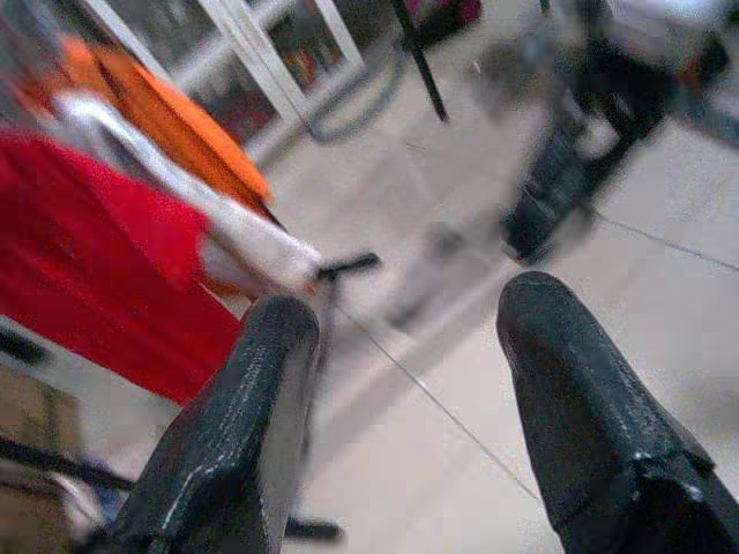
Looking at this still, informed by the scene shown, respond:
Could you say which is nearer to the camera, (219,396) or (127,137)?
(219,396)

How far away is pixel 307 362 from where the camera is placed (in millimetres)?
101

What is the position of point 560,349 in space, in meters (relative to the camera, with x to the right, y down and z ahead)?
(0.030, 0.011, 0.075)

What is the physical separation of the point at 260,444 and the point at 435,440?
0.93 meters

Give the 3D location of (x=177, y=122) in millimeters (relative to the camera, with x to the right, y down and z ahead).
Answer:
(-306, -249, 735)

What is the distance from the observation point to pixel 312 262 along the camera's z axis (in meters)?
0.83

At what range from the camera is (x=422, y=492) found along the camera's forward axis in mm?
889

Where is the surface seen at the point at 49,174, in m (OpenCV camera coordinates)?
(-0.416, -0.138, 0.602)

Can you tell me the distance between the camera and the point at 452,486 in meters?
0.87

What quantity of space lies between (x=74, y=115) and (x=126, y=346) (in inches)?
14.62

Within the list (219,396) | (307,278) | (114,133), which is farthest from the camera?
(307,278)

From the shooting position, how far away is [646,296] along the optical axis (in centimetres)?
91.3

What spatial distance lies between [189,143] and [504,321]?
75.6 centimetres

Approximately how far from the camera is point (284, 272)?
821mm

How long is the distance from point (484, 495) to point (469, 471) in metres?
0.05

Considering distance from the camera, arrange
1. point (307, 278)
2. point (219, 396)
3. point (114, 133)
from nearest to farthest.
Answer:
point (219, 396), point (114, 133), point (307, 278)

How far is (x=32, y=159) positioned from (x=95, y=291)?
0.22 m

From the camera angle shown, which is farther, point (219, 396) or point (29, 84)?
point (29, 84)

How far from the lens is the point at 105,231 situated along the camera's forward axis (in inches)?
26.34

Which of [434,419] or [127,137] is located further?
[434,419]

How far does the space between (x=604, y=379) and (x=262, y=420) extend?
48 mm

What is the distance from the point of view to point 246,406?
0.210 ft

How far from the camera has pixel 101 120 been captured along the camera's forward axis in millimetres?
648
